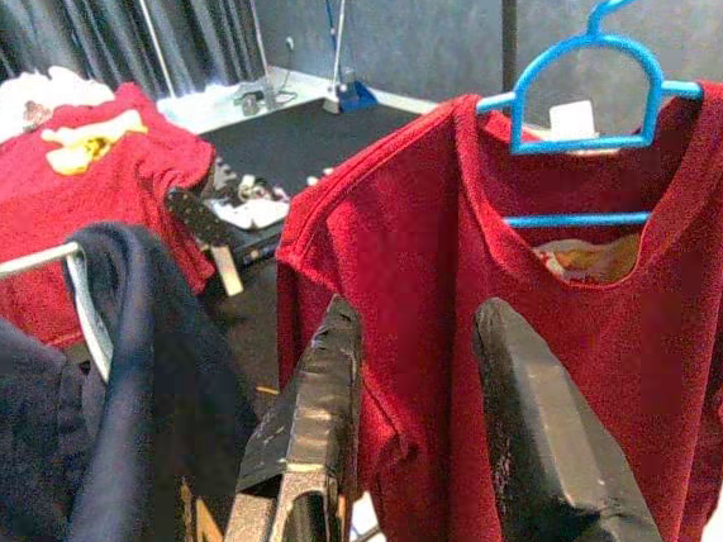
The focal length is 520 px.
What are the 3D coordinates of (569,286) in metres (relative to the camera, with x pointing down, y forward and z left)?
(0.010, 0.323, -0.131)

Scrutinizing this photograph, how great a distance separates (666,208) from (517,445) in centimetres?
30.1

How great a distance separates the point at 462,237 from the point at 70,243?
21.9 cm

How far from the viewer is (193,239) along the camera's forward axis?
1114 millimetres

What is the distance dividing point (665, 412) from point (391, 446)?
0.201 meters

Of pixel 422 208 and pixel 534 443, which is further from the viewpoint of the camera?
pixel 422 208

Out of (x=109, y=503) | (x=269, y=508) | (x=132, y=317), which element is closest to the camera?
(x=269, y=508)

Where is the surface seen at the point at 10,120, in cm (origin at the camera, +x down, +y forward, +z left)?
(-39.3, 133.7, 91.8)

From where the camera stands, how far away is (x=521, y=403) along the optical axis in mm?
73

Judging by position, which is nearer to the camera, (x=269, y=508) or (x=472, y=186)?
(x=269, y=508)

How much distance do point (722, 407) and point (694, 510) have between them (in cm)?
14.3

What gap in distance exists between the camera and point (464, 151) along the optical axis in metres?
0.302

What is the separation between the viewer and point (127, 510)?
0.532 ft

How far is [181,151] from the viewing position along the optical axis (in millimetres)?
1252

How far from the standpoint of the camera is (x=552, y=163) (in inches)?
12.59

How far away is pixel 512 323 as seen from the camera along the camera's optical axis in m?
0.090

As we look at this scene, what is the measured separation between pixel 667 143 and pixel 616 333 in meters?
0.128

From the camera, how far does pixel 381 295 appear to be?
338mm

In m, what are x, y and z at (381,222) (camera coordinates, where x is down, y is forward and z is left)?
(-0.030, 0.321, -0.013)

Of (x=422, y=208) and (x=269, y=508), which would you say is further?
(x=422, y=208)

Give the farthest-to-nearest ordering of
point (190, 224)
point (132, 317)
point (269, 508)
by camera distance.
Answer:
1. point (190, 224)
2. point (132, 317)
3. point (269, 508)

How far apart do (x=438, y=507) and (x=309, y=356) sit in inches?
16.46

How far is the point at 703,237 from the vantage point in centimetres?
30.9
